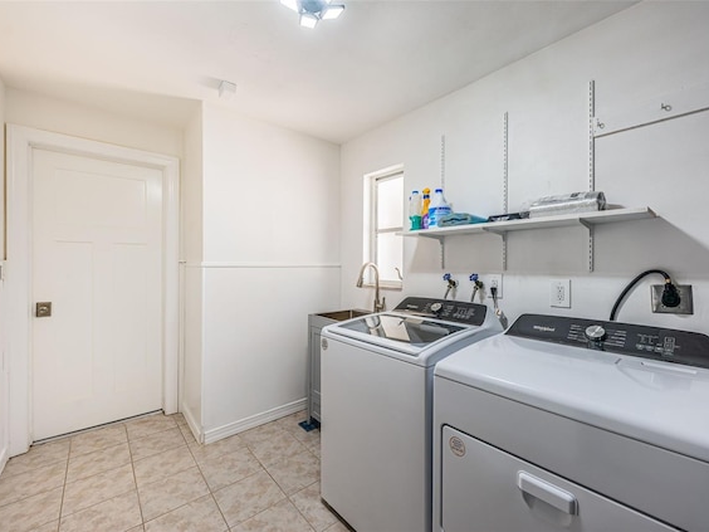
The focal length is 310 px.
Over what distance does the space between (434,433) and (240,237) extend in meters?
1.91

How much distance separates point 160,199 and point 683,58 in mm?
3288

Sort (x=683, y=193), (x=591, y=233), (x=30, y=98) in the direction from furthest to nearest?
(x=30, y=98) → (x=591, y=233) → (x=683, y=193)

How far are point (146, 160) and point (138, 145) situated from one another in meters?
0.12

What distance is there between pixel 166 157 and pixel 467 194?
238 centimetres

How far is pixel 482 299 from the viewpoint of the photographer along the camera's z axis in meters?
1.83

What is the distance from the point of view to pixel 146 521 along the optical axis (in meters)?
1.58

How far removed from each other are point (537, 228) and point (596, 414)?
3.53 feet

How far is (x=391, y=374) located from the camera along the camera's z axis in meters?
1.28

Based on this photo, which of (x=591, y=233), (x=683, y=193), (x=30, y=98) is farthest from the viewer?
(x=30, y=98)

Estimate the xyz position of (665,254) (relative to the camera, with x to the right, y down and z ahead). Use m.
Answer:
(1.28, -0.05, 1.23)

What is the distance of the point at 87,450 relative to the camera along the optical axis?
7.10 feet

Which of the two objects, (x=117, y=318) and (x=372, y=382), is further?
(x=117, y=318)

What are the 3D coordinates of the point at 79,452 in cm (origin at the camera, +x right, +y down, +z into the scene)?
(-180, 122, 215)

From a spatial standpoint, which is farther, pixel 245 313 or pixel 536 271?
pixel 245 313

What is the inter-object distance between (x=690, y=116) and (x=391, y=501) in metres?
1.95

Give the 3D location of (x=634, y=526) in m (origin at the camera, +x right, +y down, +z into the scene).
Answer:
(0.63, 0.59, 0.68)

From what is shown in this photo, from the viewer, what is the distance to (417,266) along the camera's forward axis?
2.25 metres

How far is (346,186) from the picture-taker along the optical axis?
2.94 meters

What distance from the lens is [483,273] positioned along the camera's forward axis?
1.84 metres

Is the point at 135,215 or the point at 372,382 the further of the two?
the point at 135,215

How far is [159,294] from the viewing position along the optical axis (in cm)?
269

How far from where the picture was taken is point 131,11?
4.75 ft
